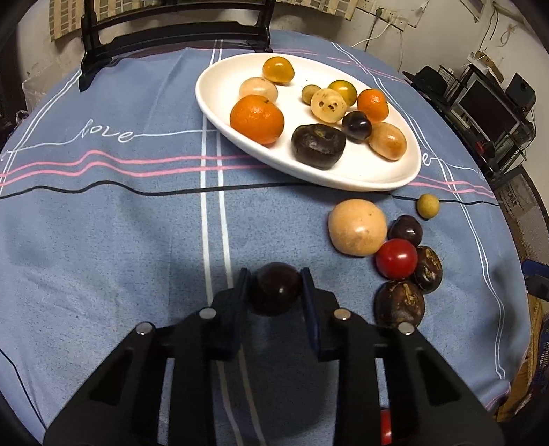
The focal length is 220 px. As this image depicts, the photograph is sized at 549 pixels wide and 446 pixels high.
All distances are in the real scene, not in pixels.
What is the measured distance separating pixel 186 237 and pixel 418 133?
0.355 meters

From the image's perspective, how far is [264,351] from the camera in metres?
0.109

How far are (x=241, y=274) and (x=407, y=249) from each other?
115 mm

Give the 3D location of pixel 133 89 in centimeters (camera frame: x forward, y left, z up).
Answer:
(19.6, 18.8, 17.6)

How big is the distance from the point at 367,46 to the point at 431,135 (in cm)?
96.3

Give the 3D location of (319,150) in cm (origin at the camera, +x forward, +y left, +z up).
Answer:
(15.6, -3.5, 5.5)

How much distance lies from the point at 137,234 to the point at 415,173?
0.234m

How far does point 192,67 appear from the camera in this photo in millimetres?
245

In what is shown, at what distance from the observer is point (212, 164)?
0.162 meters

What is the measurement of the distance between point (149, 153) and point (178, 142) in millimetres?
29

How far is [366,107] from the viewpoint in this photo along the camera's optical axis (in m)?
0.218

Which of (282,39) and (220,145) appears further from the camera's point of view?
(282,39)

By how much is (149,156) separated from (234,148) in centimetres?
7.6

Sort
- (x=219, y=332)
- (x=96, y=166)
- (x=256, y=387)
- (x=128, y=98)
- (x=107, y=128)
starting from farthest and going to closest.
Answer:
(x=128, y=98)
(x=107, y=128)
(x=96, y=166)
(x=256, y=387)
(x=219, y=332)

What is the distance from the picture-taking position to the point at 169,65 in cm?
23.7

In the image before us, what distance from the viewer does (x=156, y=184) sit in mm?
145

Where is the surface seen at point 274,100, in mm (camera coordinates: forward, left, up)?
(195, 0, 126)

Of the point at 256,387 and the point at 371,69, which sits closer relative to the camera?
the point at 256,387

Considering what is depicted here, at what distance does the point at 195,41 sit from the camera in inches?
11.76

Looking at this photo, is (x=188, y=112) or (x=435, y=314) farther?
(x=188, y=112)

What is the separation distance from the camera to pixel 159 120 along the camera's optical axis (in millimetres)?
178

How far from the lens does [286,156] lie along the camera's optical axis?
17.3 centimetres

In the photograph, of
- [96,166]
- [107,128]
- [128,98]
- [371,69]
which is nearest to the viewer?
[96,166]
